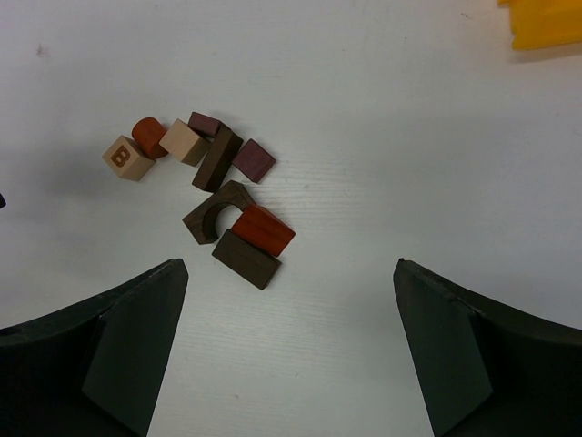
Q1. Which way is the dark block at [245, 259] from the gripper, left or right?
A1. Left.

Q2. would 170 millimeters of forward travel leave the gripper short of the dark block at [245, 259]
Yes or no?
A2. No.

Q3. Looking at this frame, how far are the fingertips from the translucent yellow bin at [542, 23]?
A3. 278 millimeters.

